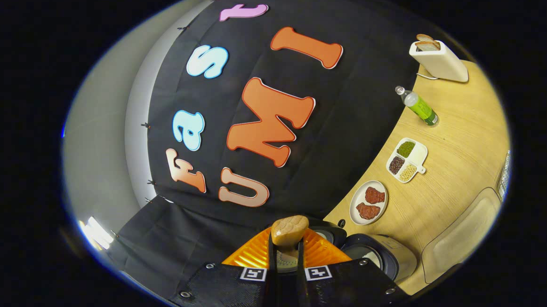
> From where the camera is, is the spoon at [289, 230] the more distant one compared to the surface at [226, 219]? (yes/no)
No.
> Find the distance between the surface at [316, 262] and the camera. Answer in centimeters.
~7.2 cm.
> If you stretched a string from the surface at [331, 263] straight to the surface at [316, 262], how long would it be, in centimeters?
~1.1 cm.
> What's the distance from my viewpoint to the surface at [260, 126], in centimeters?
~64.9 cm.
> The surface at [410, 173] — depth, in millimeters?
~345 mm.
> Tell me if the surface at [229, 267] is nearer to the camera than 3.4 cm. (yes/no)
No.
